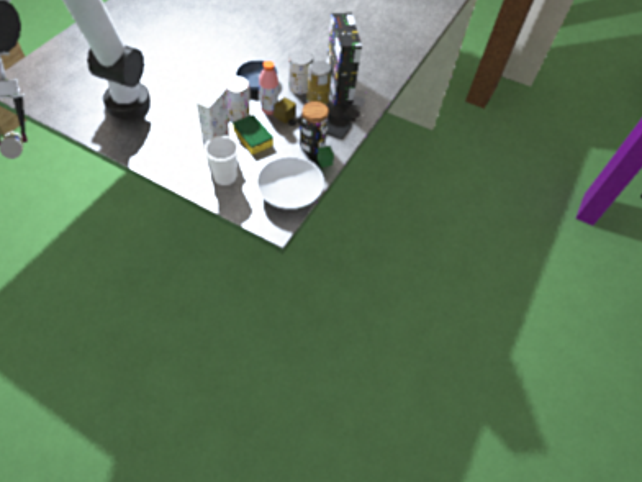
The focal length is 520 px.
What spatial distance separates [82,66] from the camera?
1587 millimetres

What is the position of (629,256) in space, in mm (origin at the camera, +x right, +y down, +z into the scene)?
(1246, 60, 2231)

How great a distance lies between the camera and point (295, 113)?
59.49 inches

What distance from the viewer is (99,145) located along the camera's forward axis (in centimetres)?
140.3

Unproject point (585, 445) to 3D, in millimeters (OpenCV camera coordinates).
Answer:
(854, 661, 1785)

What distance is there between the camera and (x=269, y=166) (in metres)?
1.359

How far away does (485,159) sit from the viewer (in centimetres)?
248.9

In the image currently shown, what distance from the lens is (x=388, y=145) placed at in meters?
2.503

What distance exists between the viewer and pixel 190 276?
2.022 m

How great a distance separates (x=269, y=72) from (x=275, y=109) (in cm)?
10.9

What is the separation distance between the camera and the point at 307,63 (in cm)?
148.7

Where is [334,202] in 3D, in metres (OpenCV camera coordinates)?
(0.057, -0.170, 2.283)

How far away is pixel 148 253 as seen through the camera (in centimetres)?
206.6

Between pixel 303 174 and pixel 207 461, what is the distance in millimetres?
972
